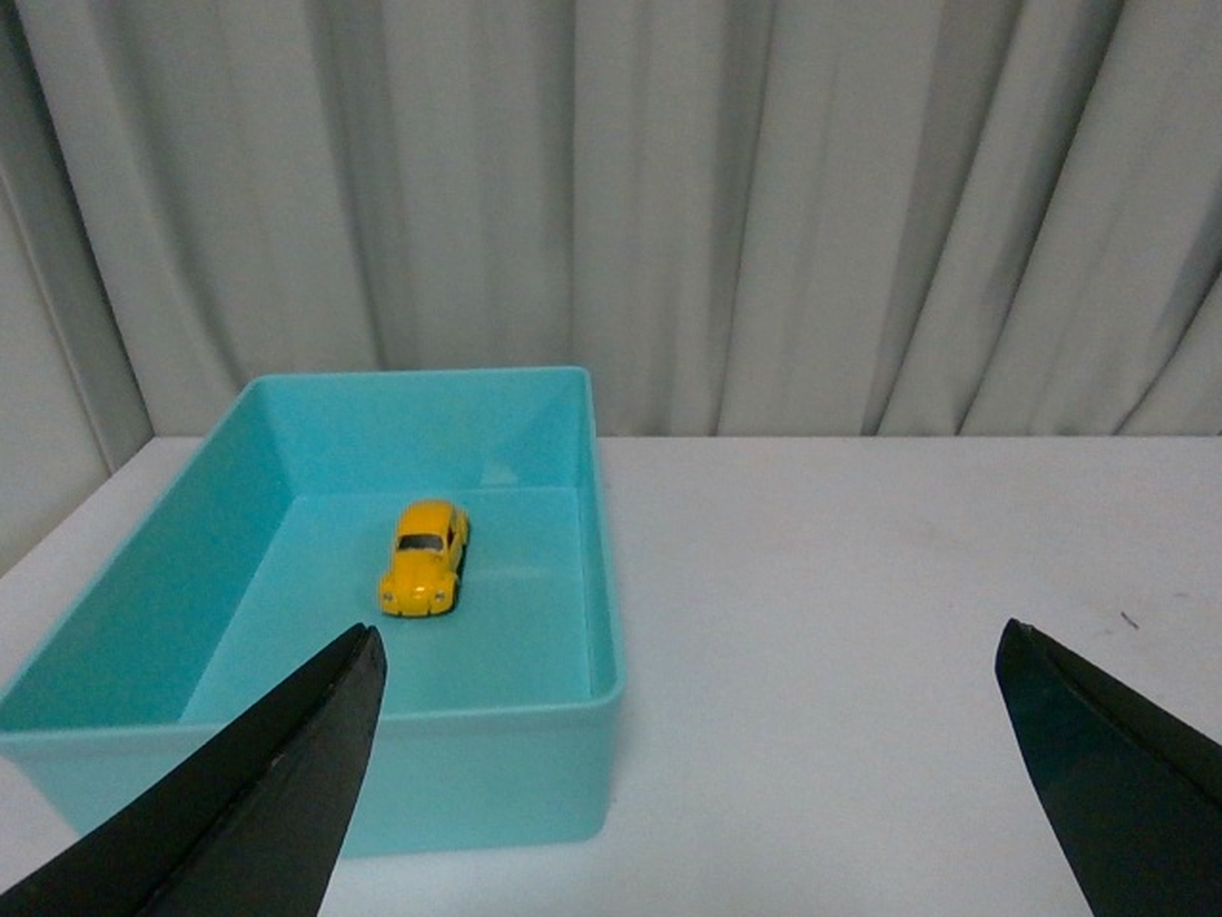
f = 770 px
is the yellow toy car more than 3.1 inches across no
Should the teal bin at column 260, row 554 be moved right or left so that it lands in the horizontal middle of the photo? right
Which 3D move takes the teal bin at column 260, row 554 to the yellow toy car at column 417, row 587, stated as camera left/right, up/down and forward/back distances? right by 4.8 inches, down by 0.5 inches and back by 2.4 inches
